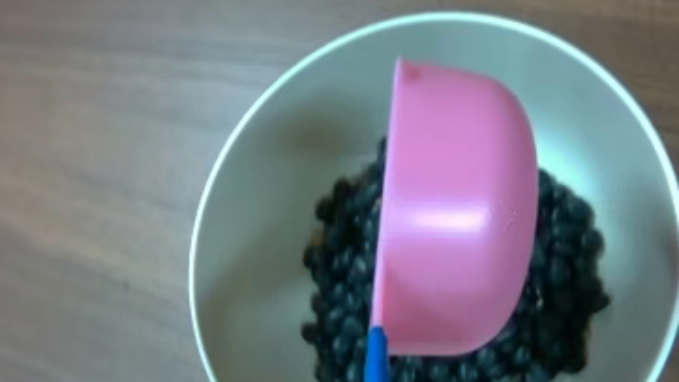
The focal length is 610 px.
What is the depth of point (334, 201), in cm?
26.8
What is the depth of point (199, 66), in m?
0.38
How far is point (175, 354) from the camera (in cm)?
34.2
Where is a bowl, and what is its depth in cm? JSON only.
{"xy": [308, 132], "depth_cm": 25.0}
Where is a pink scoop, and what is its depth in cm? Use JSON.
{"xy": [462, 169], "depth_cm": 12.8}
